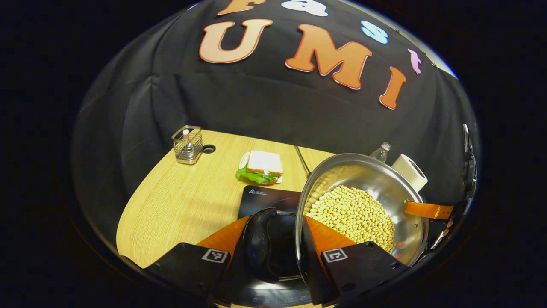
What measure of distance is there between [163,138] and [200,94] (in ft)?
1.40

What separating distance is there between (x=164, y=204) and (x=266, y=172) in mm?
344

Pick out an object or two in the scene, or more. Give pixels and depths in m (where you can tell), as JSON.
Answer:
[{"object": "induction cooktop", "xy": [269, 199]}, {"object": "pot", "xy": [363, 200], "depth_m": 0.195}]

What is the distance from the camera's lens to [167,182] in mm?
345

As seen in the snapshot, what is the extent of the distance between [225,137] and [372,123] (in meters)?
0.80

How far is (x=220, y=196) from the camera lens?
1.220 feet

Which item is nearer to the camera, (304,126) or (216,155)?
(216,155)

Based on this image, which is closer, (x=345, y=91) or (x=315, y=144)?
(x=345, y=91)

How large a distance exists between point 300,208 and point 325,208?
0.09 metres

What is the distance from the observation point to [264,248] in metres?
0.08

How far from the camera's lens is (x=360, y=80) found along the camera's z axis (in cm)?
44.8

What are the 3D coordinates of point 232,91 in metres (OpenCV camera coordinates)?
(-0.182, -0.327, 0.533)

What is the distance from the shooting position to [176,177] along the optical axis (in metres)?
0.38

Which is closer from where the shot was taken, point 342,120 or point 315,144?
point 342,120

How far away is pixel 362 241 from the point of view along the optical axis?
4.90 inches

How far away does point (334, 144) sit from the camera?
708 millimetres

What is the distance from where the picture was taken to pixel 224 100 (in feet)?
1.84

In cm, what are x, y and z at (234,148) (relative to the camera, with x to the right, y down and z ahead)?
(-17.3, -3.7, 59.2)
